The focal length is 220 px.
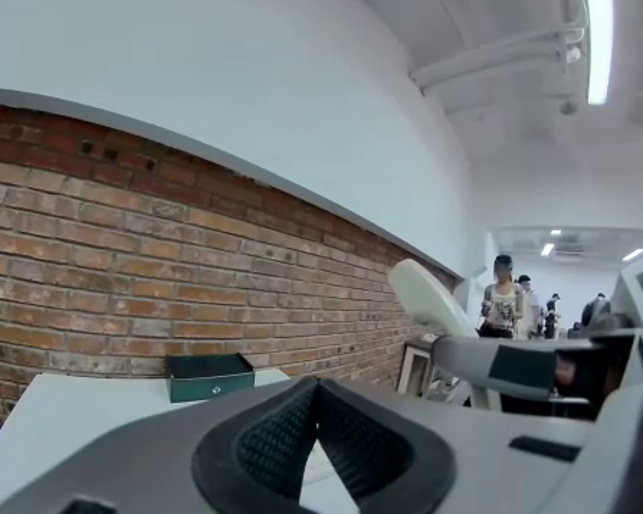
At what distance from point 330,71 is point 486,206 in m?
2.801

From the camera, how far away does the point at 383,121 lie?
108.0 centimetres

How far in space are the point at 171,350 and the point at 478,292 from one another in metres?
3.373

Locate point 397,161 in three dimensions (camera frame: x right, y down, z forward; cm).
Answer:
(43.9, -55.2, 117.7)

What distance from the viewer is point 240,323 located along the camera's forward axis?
0.709 metres

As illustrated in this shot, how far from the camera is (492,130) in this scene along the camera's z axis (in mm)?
2094

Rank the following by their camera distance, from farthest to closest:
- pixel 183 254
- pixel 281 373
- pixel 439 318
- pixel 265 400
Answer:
pixel 281 373, pixel 183 254, pixel 439 318, pixel 265 400

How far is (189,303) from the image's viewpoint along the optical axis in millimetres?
595

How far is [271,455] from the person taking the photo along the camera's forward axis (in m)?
0.063

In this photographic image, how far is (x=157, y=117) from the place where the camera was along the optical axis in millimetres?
407

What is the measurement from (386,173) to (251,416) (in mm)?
1188

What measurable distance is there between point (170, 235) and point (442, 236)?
1872 mm

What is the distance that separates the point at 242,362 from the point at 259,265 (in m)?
0.340

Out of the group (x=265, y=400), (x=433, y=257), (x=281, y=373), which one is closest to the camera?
(x=265, y=400)

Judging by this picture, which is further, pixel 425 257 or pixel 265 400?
pixel 425 257

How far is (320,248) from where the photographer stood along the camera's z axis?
0.962 m

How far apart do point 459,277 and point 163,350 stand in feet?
8.989

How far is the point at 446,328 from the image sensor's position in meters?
0.140

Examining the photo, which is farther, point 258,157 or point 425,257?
point 425,257

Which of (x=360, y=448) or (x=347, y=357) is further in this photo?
(x=347, y=357)

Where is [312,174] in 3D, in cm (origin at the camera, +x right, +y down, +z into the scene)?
(-3.0, -29.1, 74.6)

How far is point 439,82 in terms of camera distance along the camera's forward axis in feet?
4.740

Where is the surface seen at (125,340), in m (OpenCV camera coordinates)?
(-0.554, 0.229, 0.461)
